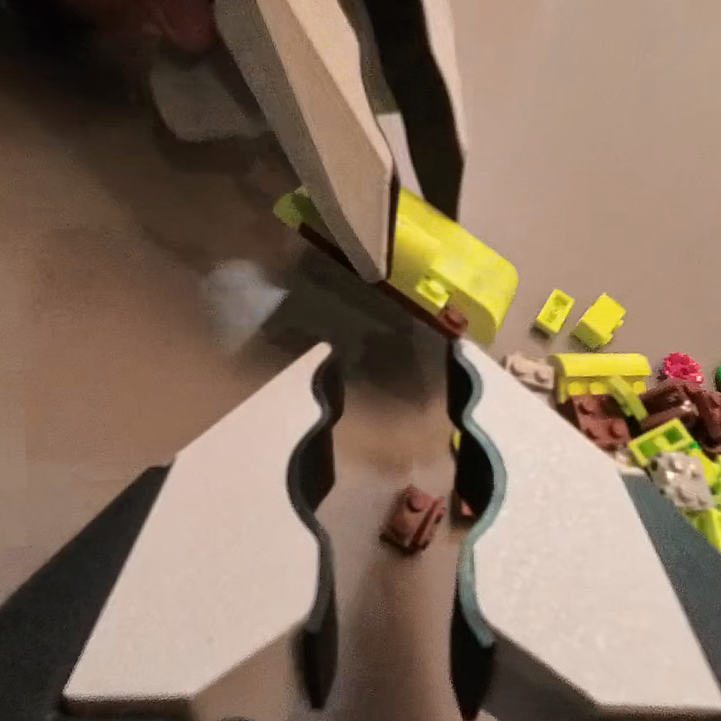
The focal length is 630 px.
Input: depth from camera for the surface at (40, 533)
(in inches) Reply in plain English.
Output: The surface at (40, 533) has a depth from the camera of 5.7 in.
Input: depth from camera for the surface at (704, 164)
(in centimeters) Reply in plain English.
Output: The surface at (704, 164) sits 26.7 cm from the camera.
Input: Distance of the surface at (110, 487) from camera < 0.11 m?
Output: no
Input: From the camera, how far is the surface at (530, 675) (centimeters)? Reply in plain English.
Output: Looking through the camera, the surface at (530, 675) is about 6.4 cm away.
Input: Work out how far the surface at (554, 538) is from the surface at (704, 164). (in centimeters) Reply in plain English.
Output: The distance from the surface at (554, 538) to the surface at (704, 164) is 25.0 cm.
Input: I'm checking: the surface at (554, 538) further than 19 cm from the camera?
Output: no
